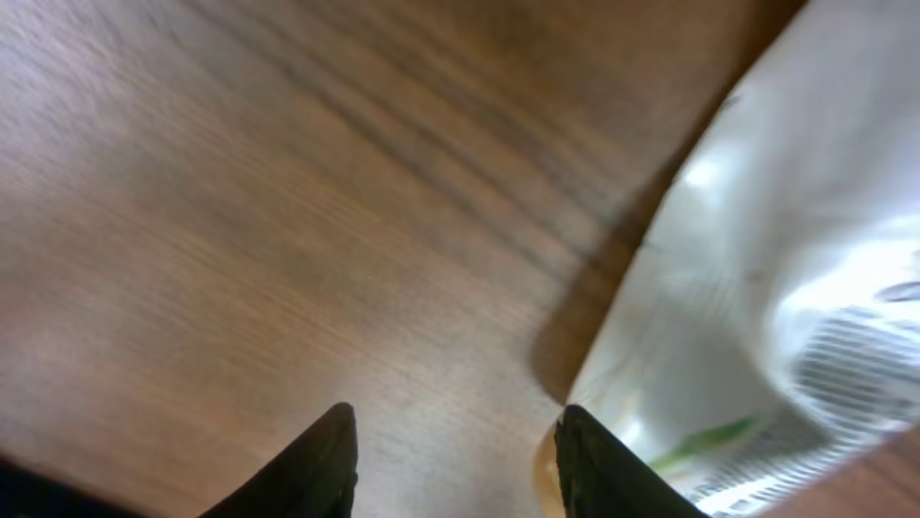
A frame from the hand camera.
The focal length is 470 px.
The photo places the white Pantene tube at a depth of 138mm.
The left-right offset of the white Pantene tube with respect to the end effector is 88mm right.
